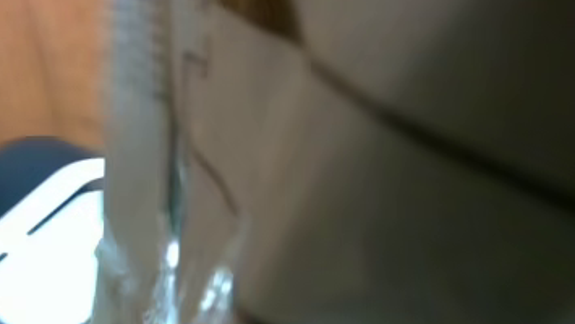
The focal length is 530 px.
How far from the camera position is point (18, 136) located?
0.921 feet

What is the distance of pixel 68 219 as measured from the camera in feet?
0.735

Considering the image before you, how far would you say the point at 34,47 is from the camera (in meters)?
0.281

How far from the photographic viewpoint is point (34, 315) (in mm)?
229

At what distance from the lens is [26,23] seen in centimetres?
27.5

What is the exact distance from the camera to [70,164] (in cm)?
21.7

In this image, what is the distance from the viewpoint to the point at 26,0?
0.273 meters

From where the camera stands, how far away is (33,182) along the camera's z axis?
0.699 ft
